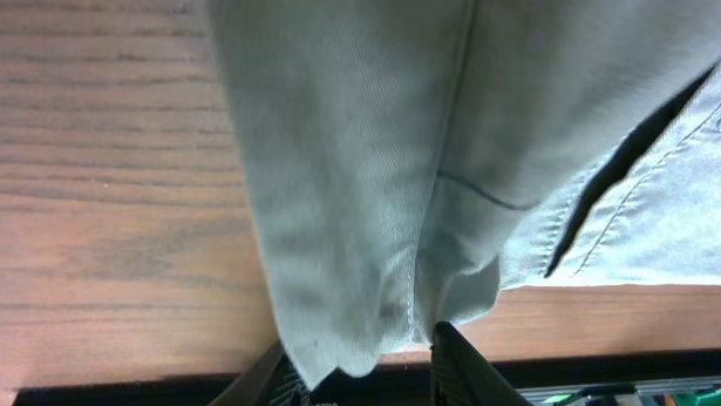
<question>I want to know how far the point at (x=430, y=194) is from the camera.</question>
<answer>11.0 centimetres</answer>
<question>How far apart are the point at (x=548, y=156) and the point at (x=225, y=319) in real space, point to point?</question>
<answer>17.3 centimetres</answer>
<question>Tell me the distance from the viewpoint to the point at (x=461, y=163).</question>
<answer>10.1 centimetres</answer>
<question>I'd like the distance from the camera to the point at (x=634, y=344).</question>
<answer>28.5 centimetres</answer>
<question>Which lies at a shorter distance from the camera: the point at (x=225, y=319) or the point at (x=619, y=103)?</question>
<answer>The point at (x=619, y=103)</answer>
